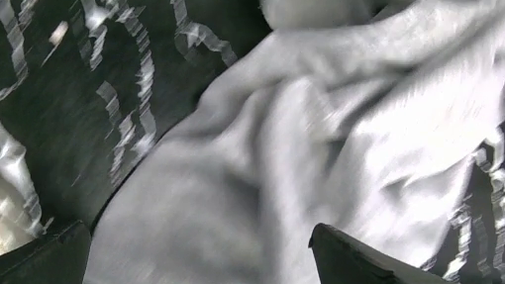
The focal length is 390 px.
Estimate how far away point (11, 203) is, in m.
0.187
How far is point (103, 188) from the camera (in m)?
0.201
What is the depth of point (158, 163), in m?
0.203
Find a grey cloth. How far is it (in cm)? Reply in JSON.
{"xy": [350, 127], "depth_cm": 19.9}
